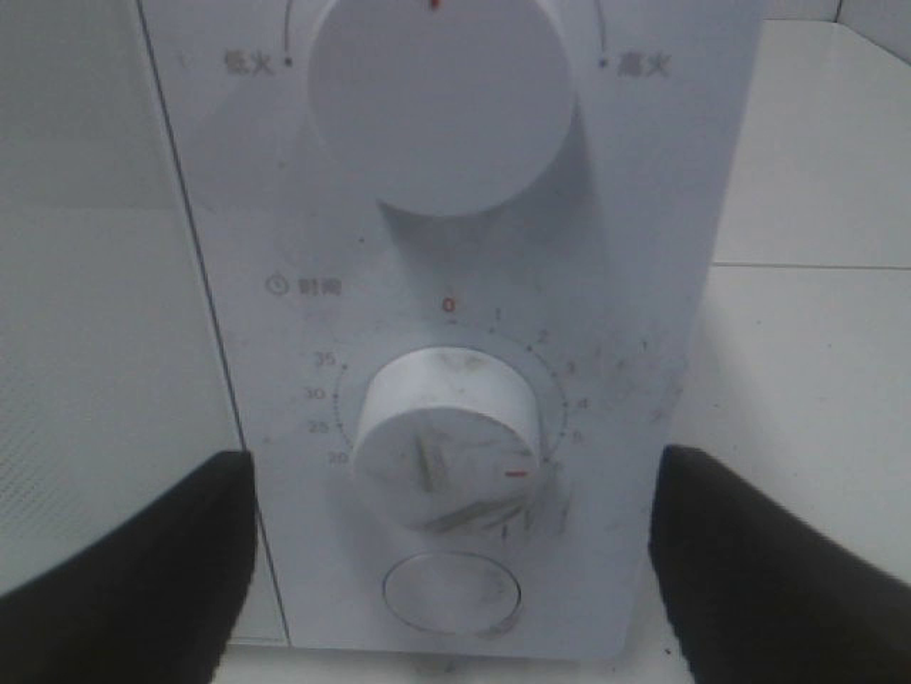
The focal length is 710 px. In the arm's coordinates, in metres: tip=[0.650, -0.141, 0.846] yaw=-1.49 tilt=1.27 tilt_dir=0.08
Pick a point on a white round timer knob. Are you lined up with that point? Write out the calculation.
White round timer knob: at (444, 429)
Going straight down, the gripper lands: below the picture
Error right in the picture ≈ -0.002 m
Error up in the picture ≈ 0.015 m
Picture right, in the arm's axes = (cos(yaw), sin(yaw)) = (cos(-1.49), sin(-1.49)) = (0.081, -0.997)
Picture up, in the arm's axes = (-sin(yaw), cos(yaw)) = (0.997, 0.081)
Move = error right × picture right + error up × picture up = -0.002 × (0.081, -0.997) + 0.015 × (0.997, 0.081) = (0.015, 0.003) m
New position = tip + move = (0.650, -0.141) + (0.015, 0.003) = (0.665, -0.138) m
Distance to move = √(0.015² + 0.003²) = 0.015 m
Lined up (within 0.02 m)? 0.015 < 0.02, so yes
